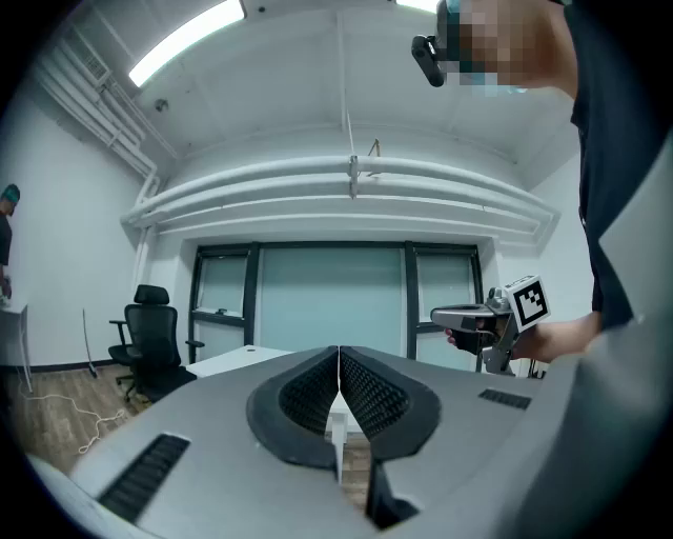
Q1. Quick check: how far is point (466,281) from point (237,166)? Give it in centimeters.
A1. approx 310.1 centimeters

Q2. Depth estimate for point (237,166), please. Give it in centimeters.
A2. It's about 156.4 centimeters away.

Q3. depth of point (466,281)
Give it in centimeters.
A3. I'd say 159.0 centimeters.

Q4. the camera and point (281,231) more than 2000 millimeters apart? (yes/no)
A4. no

